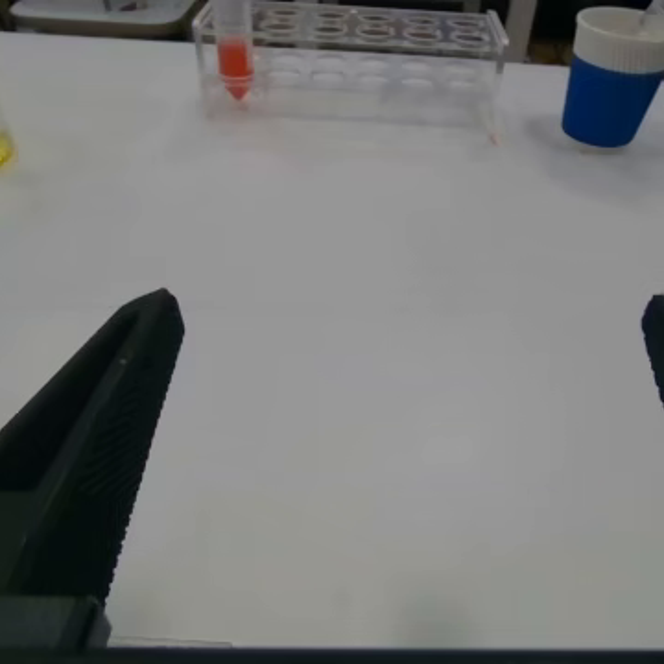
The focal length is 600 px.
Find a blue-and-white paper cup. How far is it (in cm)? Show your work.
Pixel: (624, 39)
Edges: (571, 71), (659, 84)
Apparent size = √((659 − 571)² + (84 − 71)²) = 89 px
True size ≈ 6.3 cm
Distance from the camera = focal length × true size / apparent size = 600 × 6.3 / 89 = 42.5 cm
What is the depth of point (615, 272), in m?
0.368
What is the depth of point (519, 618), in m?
0.219
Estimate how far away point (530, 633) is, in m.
0.215
